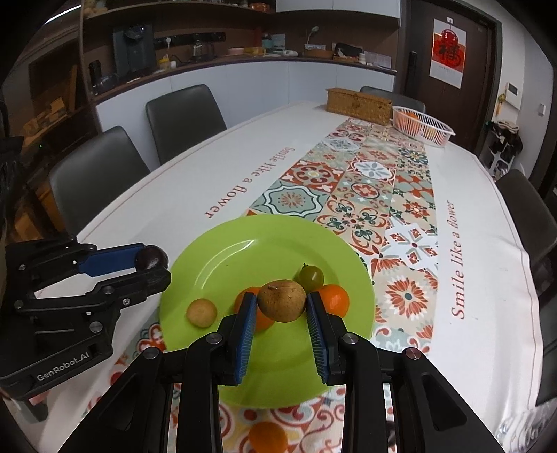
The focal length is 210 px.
Of the two, the patterned runner near x=362, y=195 and the spot at pixel x=278, y=221, which one is farther back?
Options: the patterned runner near x=362, y=195 | the spot at pixel x=278, y=221
Answer: the patterned runner near x=362, y=195
How far does the camera sit from the tan fruit near x=201, y=312?
Options: 90 millimeters | 367 millimeters | 45 millimeters | 182 millimeters
Answer: 182 millimeters
Depth estimate for the dark fruit near x=150, y=257, please.
Options: 805 millimeters | 437 millimeters | 129 millimeters | 237 millimeters
Answer: 129 millimeters
Farther one, the brown round fruit near x=281, y=299 or the plate near x=222, y=250?
Options: the brown round fruit | the plate
Answer: the plate
Please tell me the depth of the spot at pixel x=317, y=209 as seen from the camera.
Options: 663 millimeters | 153 millimeters | 1382 millimeters | 318 millimeters
Answer: 318 millimeters
The spot at pixel x=448, y=343: less than 70 millimeters from camera?
Options: Yes | No
Answer: No
Camera-to-green tomato near x=311, y=277 range?
Options: 126 millimeters | 205 millimeters
Answer: 205 millimeters
Report the point-to-point distance between the dark fruit near x=150, y=257 and the patterned runner near x=362, y=195.
Options: 189 millimeters | 327 millimeters
Answer: 327 millimeters
